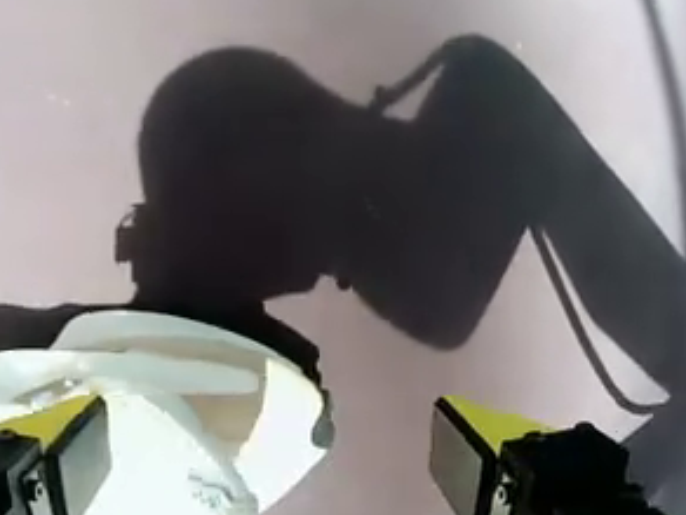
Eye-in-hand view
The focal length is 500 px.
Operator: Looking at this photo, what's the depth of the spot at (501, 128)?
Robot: The spot at (501, 128) sits about 0.287 metres away.
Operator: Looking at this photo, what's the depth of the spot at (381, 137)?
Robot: The spot at (381, 137) sits about 0.259 metres away.
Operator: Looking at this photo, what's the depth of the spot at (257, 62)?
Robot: The spot at (257, 62) sits about 0.235 metres away.
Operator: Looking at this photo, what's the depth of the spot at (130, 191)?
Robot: The spot at (130, 191) sits about 0.217 metres away.
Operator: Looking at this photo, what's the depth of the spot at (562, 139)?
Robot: The spot at (562, 139) sits about 0.305 metres away.
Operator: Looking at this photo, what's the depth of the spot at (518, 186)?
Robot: The spot at (518, 186) sits about 0.292 metres away.
